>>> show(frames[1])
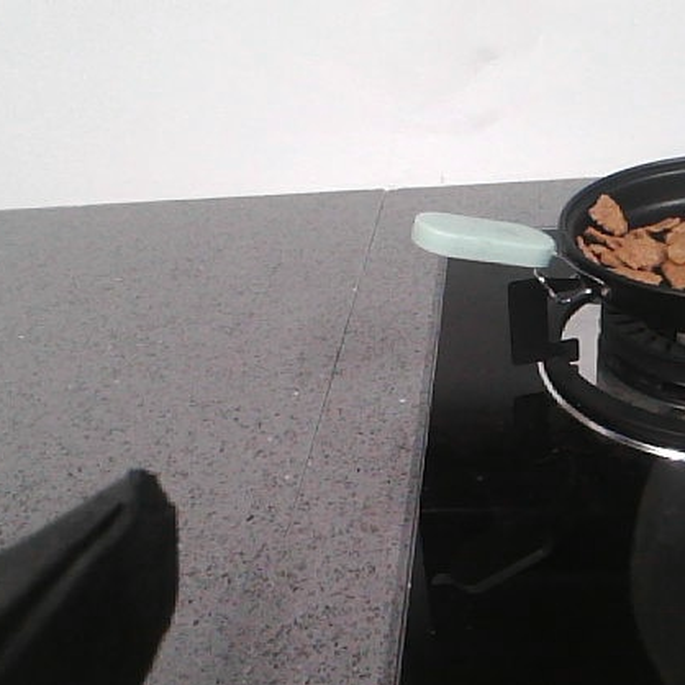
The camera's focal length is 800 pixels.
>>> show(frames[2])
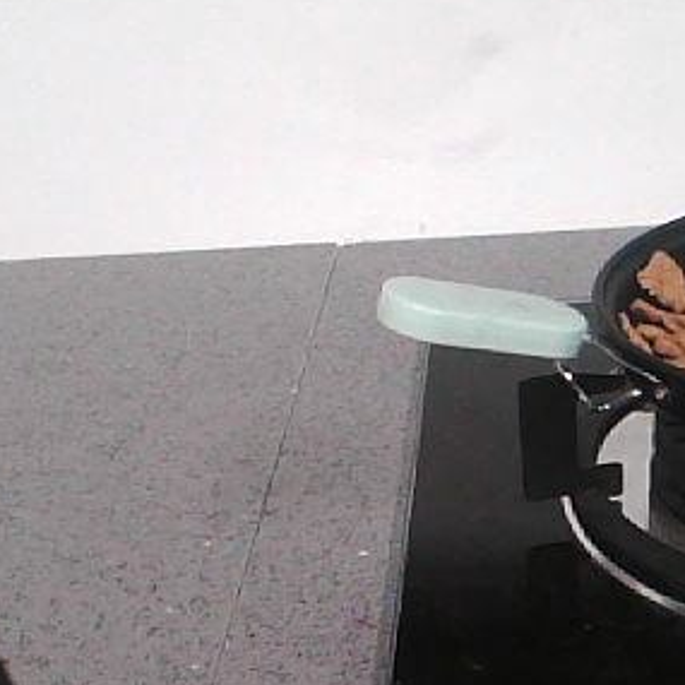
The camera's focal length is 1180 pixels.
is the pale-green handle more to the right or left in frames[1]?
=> right
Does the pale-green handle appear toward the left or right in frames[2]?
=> right
